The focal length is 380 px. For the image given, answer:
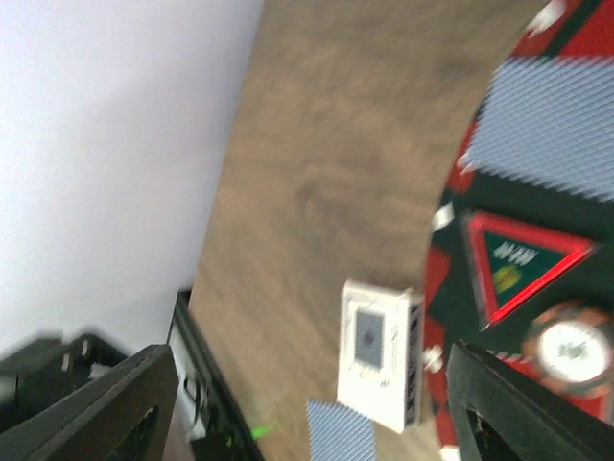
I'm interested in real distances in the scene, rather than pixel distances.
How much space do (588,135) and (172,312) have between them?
669mm

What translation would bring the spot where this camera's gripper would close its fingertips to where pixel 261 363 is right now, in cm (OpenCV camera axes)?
(-5.2, 11.8, 33.3)

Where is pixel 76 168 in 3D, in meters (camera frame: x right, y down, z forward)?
(-0.316, -0.085, 0.511)

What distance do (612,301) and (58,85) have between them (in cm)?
57.8

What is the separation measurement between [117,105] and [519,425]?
0.566 m

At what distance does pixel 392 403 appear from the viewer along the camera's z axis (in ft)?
0.823

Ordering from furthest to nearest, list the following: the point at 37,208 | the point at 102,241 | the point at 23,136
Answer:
the point at 102,241 > the point at 37,208 > the point at 23,136

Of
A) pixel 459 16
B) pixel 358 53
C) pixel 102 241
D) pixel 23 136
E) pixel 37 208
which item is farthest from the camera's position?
pixel 102 241

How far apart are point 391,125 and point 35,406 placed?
0.961 ft

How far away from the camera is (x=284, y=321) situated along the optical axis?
1.300 feet

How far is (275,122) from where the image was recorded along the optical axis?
438 millimetres

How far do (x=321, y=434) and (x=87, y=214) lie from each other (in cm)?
44.5

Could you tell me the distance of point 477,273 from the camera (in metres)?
0.226

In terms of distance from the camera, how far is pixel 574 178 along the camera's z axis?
18.8 cm

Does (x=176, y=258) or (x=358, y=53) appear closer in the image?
(x=358, y=53)

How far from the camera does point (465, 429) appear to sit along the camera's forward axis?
86mm

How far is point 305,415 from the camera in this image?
35.7 centimetres

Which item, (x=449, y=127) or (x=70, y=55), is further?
(x=70, y=55)

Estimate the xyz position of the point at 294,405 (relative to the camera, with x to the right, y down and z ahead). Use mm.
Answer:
(-11, 175, 372)

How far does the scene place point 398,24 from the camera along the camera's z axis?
0.295 metres

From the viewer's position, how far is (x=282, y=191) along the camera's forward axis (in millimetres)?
416

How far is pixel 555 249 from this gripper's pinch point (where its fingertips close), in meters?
0.162

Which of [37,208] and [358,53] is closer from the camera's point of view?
[358,53]

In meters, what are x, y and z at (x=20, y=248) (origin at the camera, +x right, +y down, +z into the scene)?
(-0.399, 0.025, 0.519)

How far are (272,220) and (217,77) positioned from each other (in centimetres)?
26.7

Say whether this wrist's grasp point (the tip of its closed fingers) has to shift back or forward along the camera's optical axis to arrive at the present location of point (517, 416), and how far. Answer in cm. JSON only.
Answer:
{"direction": "back", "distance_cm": 3.0}

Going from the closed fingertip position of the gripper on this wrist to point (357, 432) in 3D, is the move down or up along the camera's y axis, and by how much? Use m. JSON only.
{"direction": "down", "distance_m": 0.129}
